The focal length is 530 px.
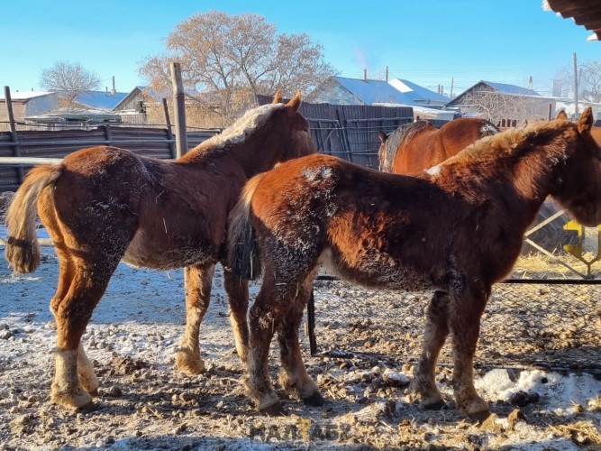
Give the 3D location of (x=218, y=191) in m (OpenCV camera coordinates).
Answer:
(-0.65, -0.27, 4.24)

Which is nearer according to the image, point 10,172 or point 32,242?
point 32,242

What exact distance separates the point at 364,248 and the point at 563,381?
6.65 feet

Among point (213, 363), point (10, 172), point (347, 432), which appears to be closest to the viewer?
point (347, 432)

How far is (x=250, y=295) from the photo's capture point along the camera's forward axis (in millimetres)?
6305

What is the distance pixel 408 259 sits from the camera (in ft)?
11.1

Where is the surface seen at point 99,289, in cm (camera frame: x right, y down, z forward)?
(-137, 44, 361)

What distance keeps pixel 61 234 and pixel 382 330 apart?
3.10 meters

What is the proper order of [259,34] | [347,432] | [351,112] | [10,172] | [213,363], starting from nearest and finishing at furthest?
[347,432] → [213,363] → [10,172] → [351,112] → [259,34]

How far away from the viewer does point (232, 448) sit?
124 inches

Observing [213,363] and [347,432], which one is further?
[213,363]

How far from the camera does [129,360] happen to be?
176 inches

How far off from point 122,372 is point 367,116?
532 inches

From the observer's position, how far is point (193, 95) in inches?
1512

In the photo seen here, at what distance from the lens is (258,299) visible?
3.58 meters

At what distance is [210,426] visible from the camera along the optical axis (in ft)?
11.3

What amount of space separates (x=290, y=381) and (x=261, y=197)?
1.37m

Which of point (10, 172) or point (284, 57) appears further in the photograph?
point (284, 57)

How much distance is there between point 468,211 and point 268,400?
1.84 meters

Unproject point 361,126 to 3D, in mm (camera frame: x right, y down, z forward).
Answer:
(1867, -3006, 16188)

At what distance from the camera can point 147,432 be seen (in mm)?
3330

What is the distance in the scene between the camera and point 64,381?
11.8ft

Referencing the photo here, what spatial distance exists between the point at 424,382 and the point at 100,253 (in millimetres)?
2436
